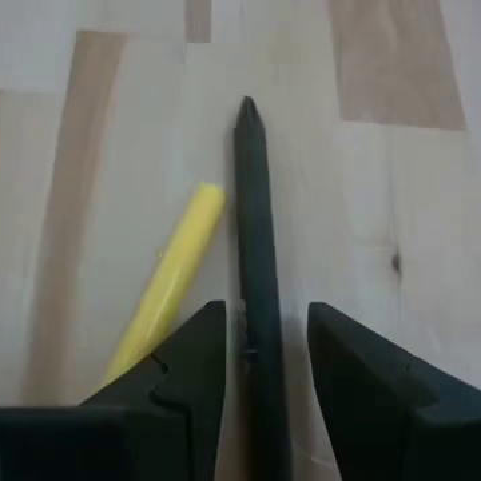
<question>From the viewpoint of the camera, is the black pen @ 253,229 to the right or left of the yellow pen @ 166,279?</question>
<answer>Right.</answer>
<question>So the gripper's too close to the black pen @ 253,229 — which way should it move in the image, up or down?</question>
<answer>Down.</answer>
<question>do the fingertips overshoot the black pen @ 253,229 when the gripper goes 0.031 metres forward?</question>
<answer>Yep.</answer>
